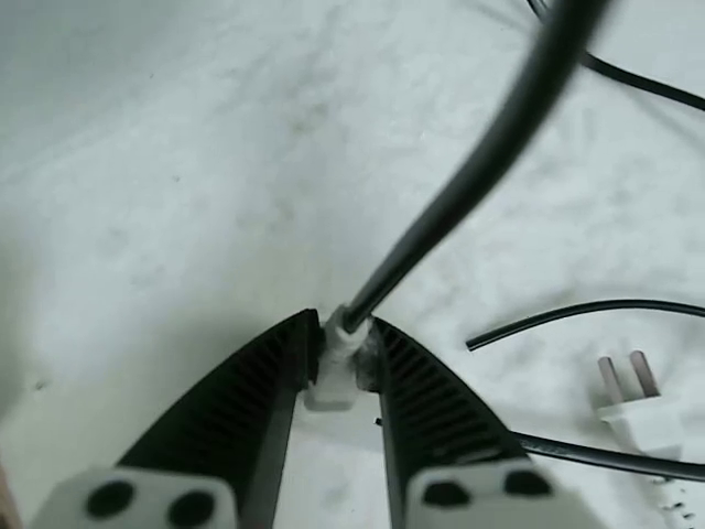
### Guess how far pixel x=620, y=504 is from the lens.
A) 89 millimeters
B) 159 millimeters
B)

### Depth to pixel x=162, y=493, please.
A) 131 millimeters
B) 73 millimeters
B)

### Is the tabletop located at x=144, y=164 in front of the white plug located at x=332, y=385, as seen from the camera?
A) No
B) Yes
A)

